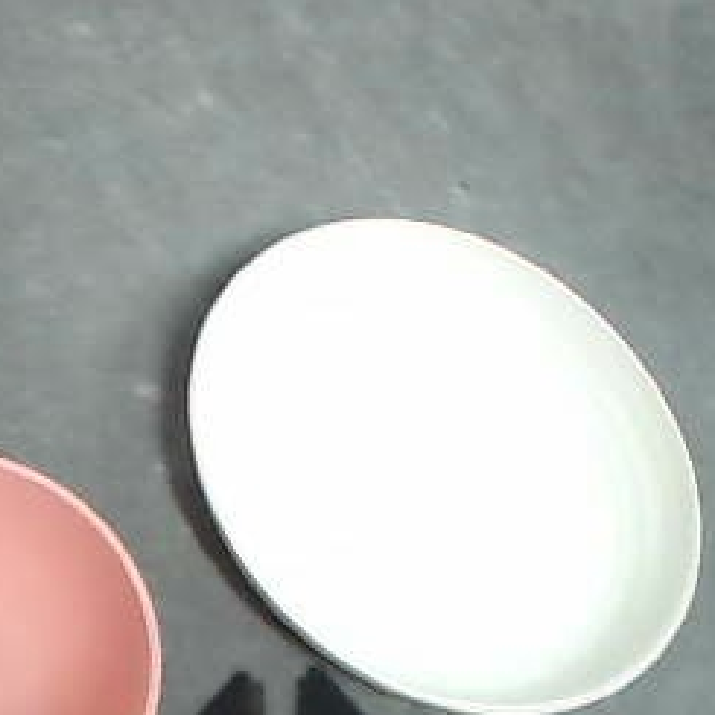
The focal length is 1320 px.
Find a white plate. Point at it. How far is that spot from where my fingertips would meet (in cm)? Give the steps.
Where the fingertips would meet: pixel (292, 711), depth: about 12.3 cm
White plate: pixel (445, 465), depth: about 50.4 cm
Ahead = object depth - fingertip depth = 50.4 - 12.3 = 38.1 cm
Right of the fingertips: about 6.1 cm
Down from the fingertips: about -0.2 cm
Straight-line distance = sqrt(ahead^2 + right^2 + down^2) = sqrt(38.1^2 + 6.1^2 + (-0.2)^2) = 38.6 cm
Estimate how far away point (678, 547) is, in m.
0.503
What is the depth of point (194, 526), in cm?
45.9
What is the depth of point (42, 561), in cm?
39.6
